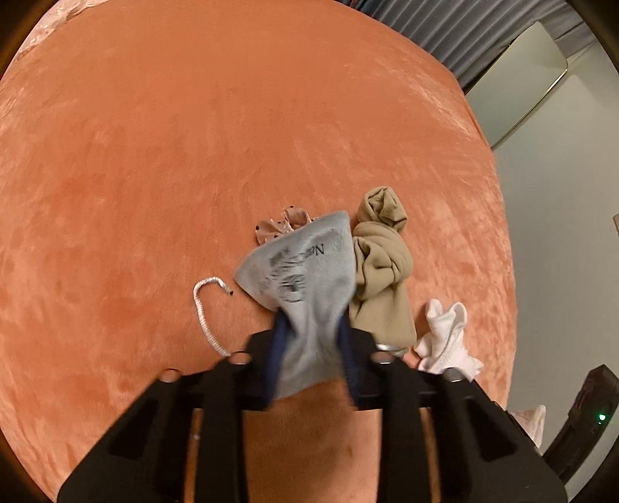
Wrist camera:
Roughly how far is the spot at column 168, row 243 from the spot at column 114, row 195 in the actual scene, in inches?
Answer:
Looks like 2.3 inches.
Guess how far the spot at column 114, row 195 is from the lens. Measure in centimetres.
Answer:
Its depth is about 12.0 centimetres.
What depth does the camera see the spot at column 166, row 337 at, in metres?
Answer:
The spot at column 166, row 337 sits about 0.110 metres away.
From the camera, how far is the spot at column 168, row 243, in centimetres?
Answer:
I'd estimate 12.7 centimetres.
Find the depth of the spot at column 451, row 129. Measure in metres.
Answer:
Looks like 0.361 metres.
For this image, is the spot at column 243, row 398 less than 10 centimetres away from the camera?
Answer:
yes
